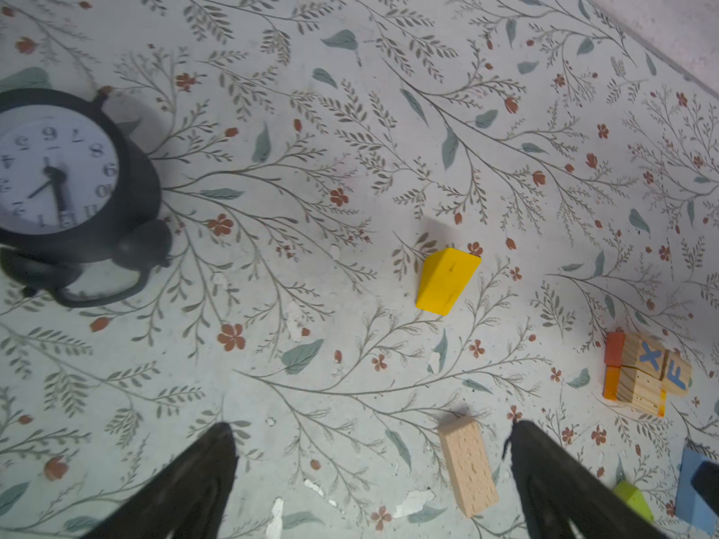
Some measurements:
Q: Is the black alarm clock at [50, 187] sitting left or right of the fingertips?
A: The answer is left.
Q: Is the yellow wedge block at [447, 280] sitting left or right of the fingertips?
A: The answer is right.
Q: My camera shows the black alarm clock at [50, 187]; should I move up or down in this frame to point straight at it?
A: It has to go up to point at the black alarm clock at [50, 187].
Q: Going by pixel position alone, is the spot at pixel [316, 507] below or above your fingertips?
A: The spot at pixel [316, 507] appears below the fingertips in the 2D image.
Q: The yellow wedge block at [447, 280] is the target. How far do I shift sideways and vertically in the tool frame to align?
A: Aligning the claw with the yellow wedge block at [447, 280] in the gripper's frame takes 57 mm right and 27 mm down.
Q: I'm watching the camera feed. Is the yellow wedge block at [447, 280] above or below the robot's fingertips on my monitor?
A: The yellow wedge block at [447, 280] appears above the robot's fingertips in the picture.
